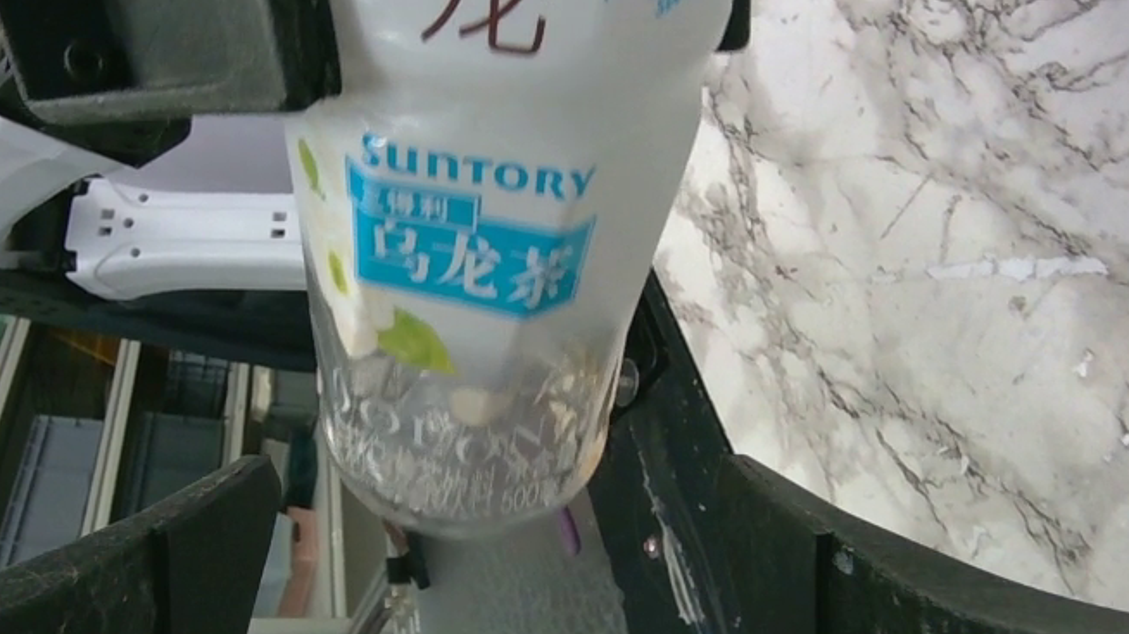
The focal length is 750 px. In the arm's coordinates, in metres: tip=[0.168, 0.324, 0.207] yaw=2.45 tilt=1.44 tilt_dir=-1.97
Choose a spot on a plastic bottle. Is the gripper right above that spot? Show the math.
Plastic bottle: pixel (491, 154)
Spot straight below the gripper: (490, 467)
Offset right in the picture ≈ 0.067 m
Offset up in the picture ≈ 0.019 m
Picture right, in the arm's axes = (cos(yaw), sin(yaw)) = (cos(2.45), sin(2.45)) = (-0.770, 0.638)
Picture up, in the arm's axes = (-sin(yaw), cos(yaw)) = (-0.638, -0.770)
Move = offset right × picture right + offset up × picture up = 0.067 × (-0.770, 0.638) + 0.019 × (-0.638, -0.770) = (-0.064, 0.028) m
New position = tip + move = (0.168, 0.324) + (-0.064, 0.028) = (0.104, 0.352) m
Distance to move = √((-0.064)² + 0.028²) = 0.070 m
Lined up (within 0.02 m)? 0.070 ≥ 0.02, so no
